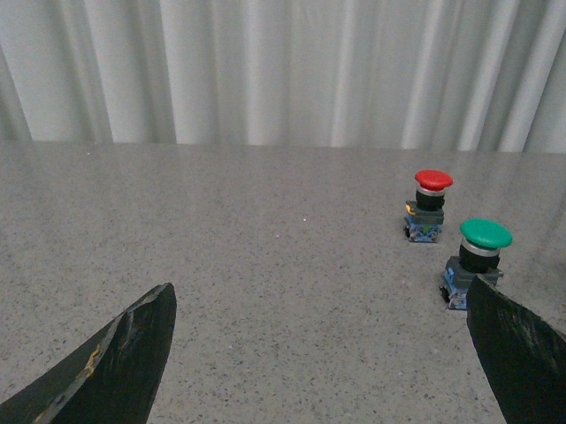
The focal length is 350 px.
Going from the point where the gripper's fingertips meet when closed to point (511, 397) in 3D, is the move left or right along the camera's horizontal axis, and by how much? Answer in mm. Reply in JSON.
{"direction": "right", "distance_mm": 45}

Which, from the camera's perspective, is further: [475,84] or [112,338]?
[475,84]

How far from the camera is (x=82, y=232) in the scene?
16.14 inches

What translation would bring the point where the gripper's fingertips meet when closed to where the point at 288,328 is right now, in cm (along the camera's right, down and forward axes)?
(-0.4, 6.9, 18.4)

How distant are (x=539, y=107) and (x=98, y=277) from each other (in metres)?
0.77

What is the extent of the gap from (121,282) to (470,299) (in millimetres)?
316

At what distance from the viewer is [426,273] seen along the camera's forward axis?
350 millimetres

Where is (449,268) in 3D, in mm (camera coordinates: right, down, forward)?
(146, 44, 307)

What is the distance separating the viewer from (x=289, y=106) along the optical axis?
68.0 cm

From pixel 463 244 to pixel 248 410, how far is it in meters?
0.21

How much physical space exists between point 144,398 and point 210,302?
0.764 feet

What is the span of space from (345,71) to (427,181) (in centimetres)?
34.5

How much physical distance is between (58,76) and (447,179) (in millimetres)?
705

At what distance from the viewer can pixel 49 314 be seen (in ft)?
0.97

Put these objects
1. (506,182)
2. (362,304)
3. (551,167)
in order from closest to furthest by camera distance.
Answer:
1. (362,304)
2. (506,182)
3. (551,167)

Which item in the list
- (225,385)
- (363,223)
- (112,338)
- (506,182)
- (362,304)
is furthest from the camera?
(506,182)

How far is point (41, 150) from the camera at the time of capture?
2.209 ft

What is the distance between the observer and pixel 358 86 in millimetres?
645

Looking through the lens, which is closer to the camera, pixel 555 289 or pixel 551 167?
pixel 555 289

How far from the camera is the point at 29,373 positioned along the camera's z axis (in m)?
0.25

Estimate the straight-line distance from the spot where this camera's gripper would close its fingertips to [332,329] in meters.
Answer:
0.20

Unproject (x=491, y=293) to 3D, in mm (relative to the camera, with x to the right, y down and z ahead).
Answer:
(53, 19, 89)

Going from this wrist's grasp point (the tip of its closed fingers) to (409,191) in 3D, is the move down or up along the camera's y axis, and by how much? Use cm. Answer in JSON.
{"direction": "up", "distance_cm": 6.0}

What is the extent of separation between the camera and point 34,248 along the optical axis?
1.248 feet

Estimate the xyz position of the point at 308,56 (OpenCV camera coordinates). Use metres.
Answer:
(0.046, -0.292, 0.636)

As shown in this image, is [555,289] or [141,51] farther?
[141,51]

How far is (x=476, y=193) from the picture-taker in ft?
1.70
